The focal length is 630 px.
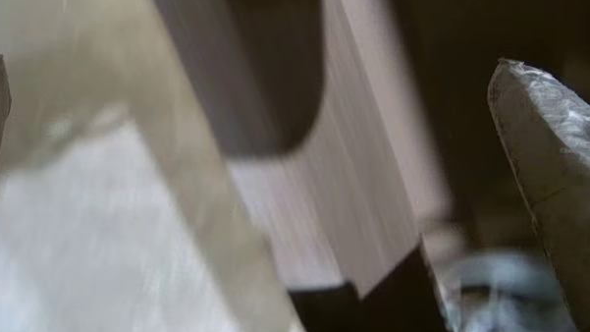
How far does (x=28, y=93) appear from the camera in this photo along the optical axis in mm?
492

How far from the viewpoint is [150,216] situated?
0.57m

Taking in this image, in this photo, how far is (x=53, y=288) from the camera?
1.877 feet

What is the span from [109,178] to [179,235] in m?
0.09

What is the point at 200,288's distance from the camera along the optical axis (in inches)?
24.53

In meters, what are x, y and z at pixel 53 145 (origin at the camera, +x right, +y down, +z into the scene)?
(-0.205, -0.017, 0.515)

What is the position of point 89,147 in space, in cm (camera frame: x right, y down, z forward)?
(-17.6, -1.5, 52.6)

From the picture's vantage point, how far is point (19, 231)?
538 millimetres

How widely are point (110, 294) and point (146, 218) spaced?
0.286 ft

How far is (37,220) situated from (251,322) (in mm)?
245

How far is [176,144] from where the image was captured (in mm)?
551

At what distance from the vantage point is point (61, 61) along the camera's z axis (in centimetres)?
48.8

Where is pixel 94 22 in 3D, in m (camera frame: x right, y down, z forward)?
(-0.160, -0.115, 0.484)

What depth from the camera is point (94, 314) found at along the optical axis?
598mm

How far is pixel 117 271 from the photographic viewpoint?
1.923 ft
